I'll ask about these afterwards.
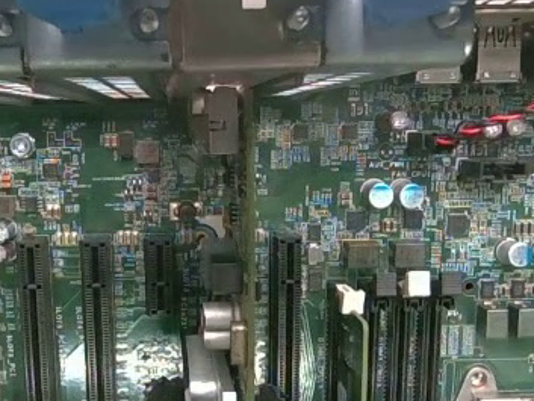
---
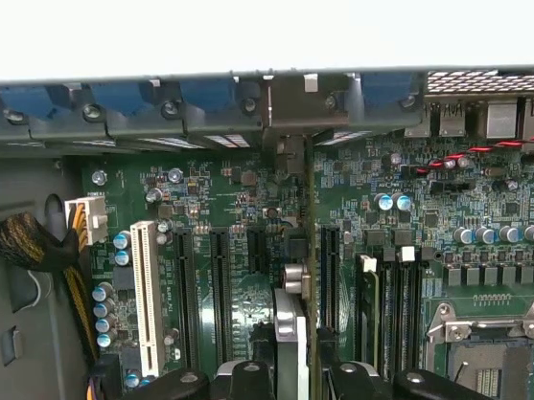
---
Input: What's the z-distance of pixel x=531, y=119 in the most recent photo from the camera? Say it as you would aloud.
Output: eighteen centimetres
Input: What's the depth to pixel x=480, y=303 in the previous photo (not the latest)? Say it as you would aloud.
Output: twenty-one centimetres
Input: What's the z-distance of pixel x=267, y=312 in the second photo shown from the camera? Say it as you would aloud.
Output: twenty-two centimetres
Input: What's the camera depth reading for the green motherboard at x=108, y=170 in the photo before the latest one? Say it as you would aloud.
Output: nineteen centimetres
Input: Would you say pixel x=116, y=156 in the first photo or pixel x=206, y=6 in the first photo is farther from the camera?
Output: pixel x=116, y=156 in the first photo
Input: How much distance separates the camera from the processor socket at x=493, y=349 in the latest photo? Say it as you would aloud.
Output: twenty-two centimetres
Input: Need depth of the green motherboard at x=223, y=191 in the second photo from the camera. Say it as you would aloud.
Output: twenty-one centimetres
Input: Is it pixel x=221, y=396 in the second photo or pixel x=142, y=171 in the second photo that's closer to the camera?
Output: pixel x=221, y=396 in the second photo
